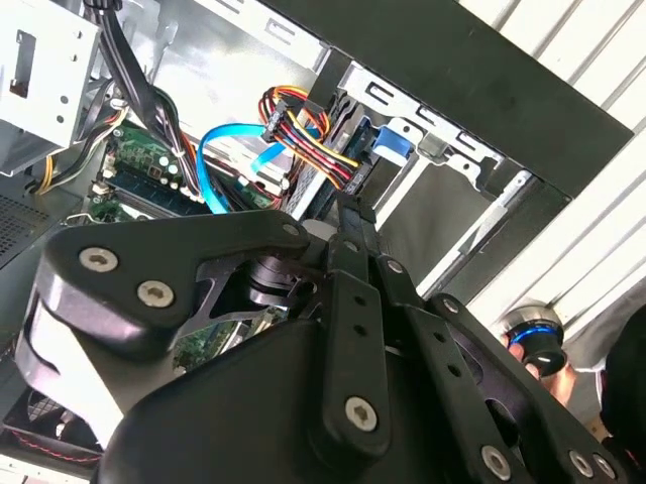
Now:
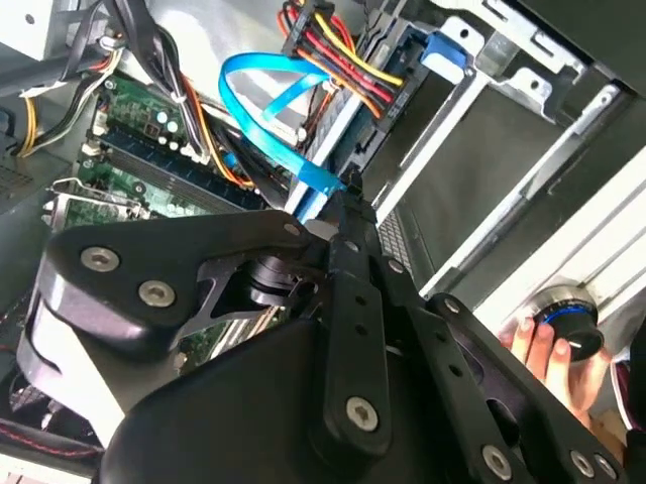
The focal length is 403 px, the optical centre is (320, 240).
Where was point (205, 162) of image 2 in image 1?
[202, 201]
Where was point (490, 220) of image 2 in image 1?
[435, 271]
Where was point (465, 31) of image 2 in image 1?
[407, 127]
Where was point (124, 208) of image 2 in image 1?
hidden
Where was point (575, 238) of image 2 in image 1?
[541, 264]
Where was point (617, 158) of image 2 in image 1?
[533, 227]
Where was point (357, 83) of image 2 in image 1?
[322, 163]
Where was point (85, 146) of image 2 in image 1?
[95, 186]
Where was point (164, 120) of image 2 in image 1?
[165, 163]
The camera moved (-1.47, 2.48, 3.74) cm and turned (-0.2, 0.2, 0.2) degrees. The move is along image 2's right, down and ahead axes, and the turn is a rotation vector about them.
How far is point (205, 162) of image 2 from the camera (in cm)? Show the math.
Same point in image 1: (202, 201)
Lens distortion: small
Without the rotation = (202, 201) rotated by (0.2, -0.2, -0.2) degrees = (200, 200)
Disparity in y = 200 − 162 = 38 px
Pixels from centre = 200 − 240 = -40 px
Depth = (focal length × move down − pixels from centre × move ahead) / disparity = (403 × 2.48 − (-40) × 3.74) / 38 = (999.44 − (-149.6)) / 38 = 1149.04 / 38 = 30.2 cm
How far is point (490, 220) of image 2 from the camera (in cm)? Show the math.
Same point in image 1: (435, 271)
Lens distortion: small
Without the rotation = (435, 271) rotated by (0.2, -0.2, -0.2) degrees = (434, 269)
Disparity in x = 434 − 490 = -56 px
Pixels from centre = 434 − 320 = 114 px
Depth = (focal length × move right − pixels from centre × move ahead) / disparity = (403 × (-1.47) − 114 × 3.74) / (-56) = (-592.41 − 426.36) / (-56) = -1018.77 / (-56) = 18.2 cm
